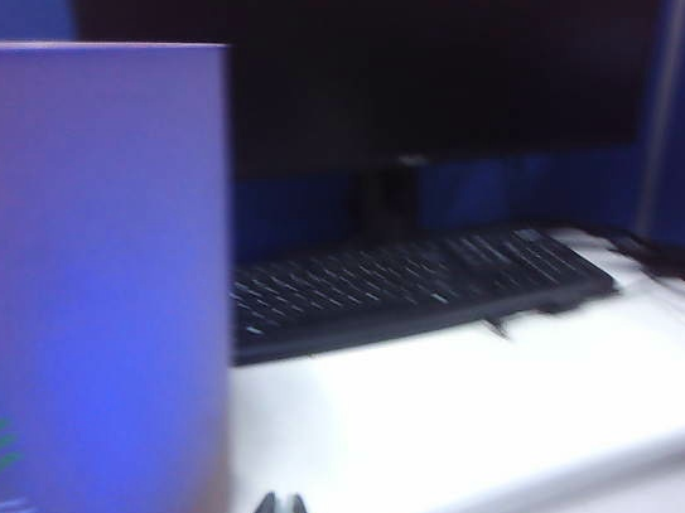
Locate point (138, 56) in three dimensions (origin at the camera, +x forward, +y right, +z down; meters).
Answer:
(0.186, -0.065, -0.064)

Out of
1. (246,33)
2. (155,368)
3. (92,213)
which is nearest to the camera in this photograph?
(92,213)

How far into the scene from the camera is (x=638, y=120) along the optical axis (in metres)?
0.71

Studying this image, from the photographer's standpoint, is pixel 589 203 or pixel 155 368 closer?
pixel 155 368

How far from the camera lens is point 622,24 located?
648 millimetres

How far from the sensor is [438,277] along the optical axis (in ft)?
1.91

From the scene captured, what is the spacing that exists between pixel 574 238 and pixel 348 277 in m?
0.36

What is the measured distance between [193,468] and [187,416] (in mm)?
32

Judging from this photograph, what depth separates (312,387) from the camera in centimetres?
44.7

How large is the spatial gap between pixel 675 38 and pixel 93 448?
945 millimetres

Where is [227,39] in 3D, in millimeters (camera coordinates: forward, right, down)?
(500, -99, -187)

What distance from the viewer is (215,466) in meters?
0.30

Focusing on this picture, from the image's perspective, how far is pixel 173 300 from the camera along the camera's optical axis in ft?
0.75

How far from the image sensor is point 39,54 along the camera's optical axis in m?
0.17

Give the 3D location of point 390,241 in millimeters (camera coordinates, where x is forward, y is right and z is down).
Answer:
(682, 57, -18)

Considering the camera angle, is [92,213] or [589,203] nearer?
[92,213]

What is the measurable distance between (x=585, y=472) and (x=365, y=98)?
1.239 ft

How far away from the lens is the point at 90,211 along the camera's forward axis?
19.2 centimetres

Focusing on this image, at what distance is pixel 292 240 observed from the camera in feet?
2.41

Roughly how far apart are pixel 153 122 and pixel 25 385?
103 mm

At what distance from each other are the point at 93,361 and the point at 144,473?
0.214ft

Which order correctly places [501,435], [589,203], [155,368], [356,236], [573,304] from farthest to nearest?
[589,203]
[356,236]
[573,304]
[501,435]
[155,368]

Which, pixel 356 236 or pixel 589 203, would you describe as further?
pixel 589 203
